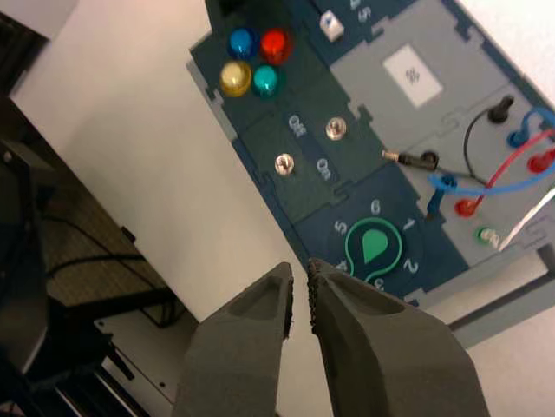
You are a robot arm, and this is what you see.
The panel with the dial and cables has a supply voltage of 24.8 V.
Out of the bottom switch at (284, 163) and the green knob at (372, 246), which one is the farther away?

bottom switch

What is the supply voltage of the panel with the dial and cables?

The panel's supply voltage is 24.8 V.

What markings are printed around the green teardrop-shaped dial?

White numbers are printed around the dial.

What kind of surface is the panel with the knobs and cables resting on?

A plain white tabletop

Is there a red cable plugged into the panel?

Yes, a red cable is plugged into the panel.

